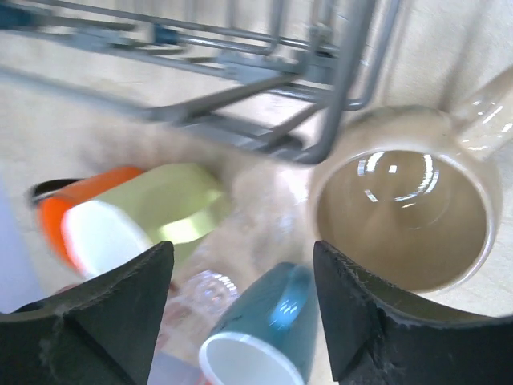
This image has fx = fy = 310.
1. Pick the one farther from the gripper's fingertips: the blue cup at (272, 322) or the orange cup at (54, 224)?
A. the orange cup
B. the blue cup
A
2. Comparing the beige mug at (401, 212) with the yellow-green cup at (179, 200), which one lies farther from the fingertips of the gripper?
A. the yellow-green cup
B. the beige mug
B
